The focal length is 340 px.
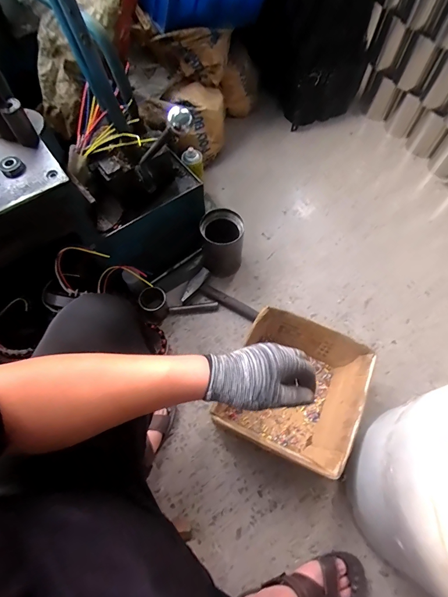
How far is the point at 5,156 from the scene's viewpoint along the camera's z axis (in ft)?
2.019

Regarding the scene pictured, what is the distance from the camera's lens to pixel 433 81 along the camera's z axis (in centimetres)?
109.1

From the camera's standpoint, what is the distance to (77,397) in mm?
378

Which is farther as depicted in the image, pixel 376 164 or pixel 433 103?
pixel 376 164

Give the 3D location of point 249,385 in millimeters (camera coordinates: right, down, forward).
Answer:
(30, 102, 398)

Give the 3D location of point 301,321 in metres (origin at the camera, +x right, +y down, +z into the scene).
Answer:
(0.187, 0.055, 0.815)

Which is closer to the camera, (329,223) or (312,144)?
(329,223)

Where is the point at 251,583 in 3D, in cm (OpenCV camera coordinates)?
(5.7, 58.9, 69.8)

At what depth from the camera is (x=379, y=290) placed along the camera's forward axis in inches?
39.43

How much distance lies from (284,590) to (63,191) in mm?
865

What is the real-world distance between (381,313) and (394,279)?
0.418ft

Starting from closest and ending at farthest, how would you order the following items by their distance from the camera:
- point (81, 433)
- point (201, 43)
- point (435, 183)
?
point (81, 433) → point (201, 43) → point (435, 183)

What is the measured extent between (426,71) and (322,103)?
338 mm

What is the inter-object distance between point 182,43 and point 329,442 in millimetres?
1158

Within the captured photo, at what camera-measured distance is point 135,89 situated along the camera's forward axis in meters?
1.080

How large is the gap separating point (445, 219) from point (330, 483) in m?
1.002

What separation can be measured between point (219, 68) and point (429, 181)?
0.845 m

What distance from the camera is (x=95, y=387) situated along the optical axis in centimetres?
38.3

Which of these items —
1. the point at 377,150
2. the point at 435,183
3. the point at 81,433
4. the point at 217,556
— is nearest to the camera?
the point at 81,433

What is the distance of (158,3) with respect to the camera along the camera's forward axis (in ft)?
3.153

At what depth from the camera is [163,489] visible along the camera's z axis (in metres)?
0.781

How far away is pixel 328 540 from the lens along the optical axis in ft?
2.430

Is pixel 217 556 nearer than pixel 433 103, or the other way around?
pixel 217 556
